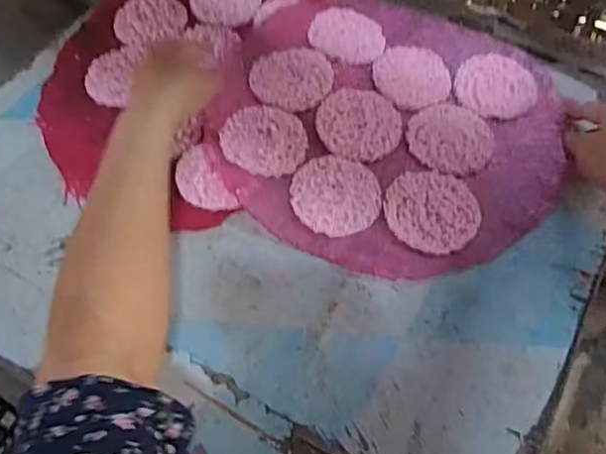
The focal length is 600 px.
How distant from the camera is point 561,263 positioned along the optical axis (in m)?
0.51

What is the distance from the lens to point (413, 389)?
44.7cm

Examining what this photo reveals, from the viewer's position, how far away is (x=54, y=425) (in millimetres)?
294

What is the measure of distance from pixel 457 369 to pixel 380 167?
0.20 m

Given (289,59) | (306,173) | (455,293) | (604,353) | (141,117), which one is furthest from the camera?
(604,353)

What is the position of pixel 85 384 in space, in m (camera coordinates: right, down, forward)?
(-0.111, 0.081, 0.305)

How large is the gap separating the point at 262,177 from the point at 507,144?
0.23m

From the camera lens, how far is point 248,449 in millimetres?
420

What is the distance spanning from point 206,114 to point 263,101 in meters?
0.06

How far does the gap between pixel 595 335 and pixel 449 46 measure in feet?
1.25

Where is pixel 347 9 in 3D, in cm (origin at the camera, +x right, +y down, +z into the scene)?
(4.9, -24.0, 66.0)

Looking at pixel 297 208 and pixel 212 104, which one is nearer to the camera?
pixel 297 208

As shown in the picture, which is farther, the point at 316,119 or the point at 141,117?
the point at 316,119

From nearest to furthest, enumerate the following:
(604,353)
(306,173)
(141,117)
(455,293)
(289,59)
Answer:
(141,117) → (455,293) → (306,173) → (289,59) → (604,353)

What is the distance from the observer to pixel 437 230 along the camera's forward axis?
513 millimetres

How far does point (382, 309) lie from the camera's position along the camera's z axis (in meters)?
0.48

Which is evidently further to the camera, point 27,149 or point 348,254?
point 27,149

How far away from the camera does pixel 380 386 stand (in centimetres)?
44.7

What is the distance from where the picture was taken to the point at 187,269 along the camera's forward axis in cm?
49.9

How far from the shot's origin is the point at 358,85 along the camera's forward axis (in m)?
0.60

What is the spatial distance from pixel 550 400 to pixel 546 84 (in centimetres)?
32.2

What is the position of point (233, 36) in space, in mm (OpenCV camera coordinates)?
(-75, -206, 642)

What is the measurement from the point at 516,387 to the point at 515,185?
0.19 metres
